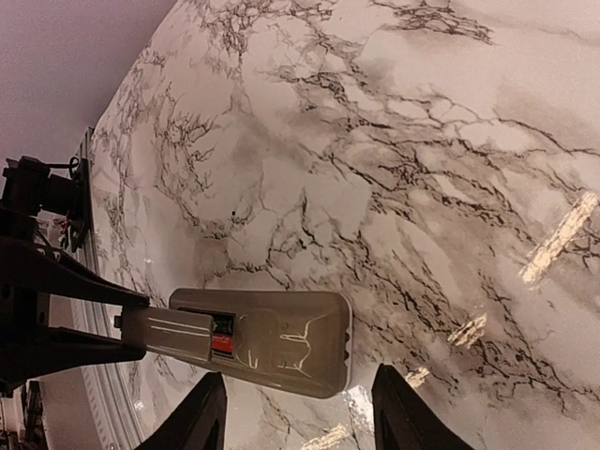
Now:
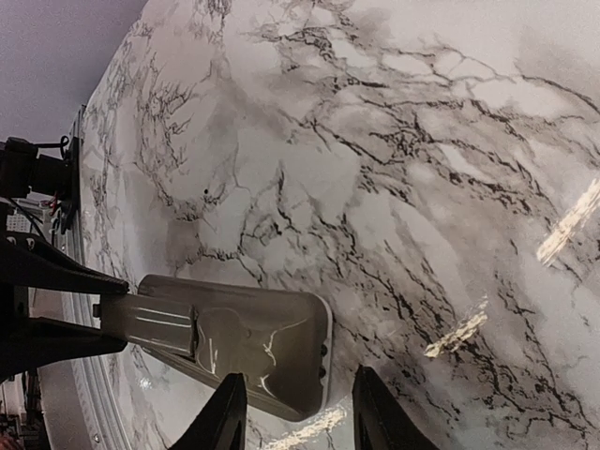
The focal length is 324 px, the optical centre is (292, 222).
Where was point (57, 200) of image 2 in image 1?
[68, 219]
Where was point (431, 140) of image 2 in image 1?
[427, 171]
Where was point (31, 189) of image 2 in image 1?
[42, 208]
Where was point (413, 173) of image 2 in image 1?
[414, 198]
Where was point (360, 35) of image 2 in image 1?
[368, 82]
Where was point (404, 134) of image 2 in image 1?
[406, 167]
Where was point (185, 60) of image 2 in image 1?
[203, 92]
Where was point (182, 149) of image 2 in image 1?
[206, 175]
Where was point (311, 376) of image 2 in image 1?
[338, 358]
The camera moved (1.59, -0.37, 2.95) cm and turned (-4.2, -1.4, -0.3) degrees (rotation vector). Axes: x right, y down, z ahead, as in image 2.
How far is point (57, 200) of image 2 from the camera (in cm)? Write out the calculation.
In image 1: (68, 219)
Lens distortion: too large to triangulate
Estimated depth ≈ 42.5 cm
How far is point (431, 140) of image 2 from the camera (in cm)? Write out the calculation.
In image 1: (427, 171)
Lens distortion: too large to triangulate
Estimated depth ≈ 10.5 cm
